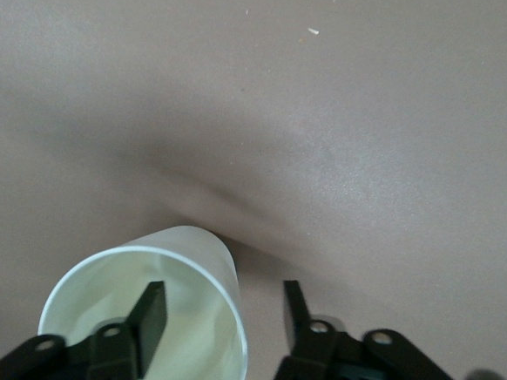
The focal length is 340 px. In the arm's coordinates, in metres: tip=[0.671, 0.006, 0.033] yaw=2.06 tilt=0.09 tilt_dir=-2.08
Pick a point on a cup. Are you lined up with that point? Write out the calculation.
Cup: at (183, 309)
Spot straight below the gripper: (229, 272)
Gap right in the picture ≈ -0.026 m
Gap up in the picture ≈ -0.020 m
Picture right, in the arm's axes = (cos(yaw), sin(yaw)) = (cos(2.06), sin(2.06)) = (-0.470, 0.883)
Picture up, in the arm's axes = (-sin(yaw), cos(yaw)) = (-0.883, -0.470)
Move = gap right × picture right + gap up × picture up = -0.026 × (-0.470, 0.883) + (-0.020) × (-0.883, -0.470) = (0.030, -0.014) m
Goal = tip + move = (0.671, 0.006) + (0.030, -0.014) = (0.701, -0.008) m
Length of the move = √(0.030² + (-0.014)²) = 0.033 m
Lined up (within 0.02 m)? 0.033 ≥ 0.02, so no
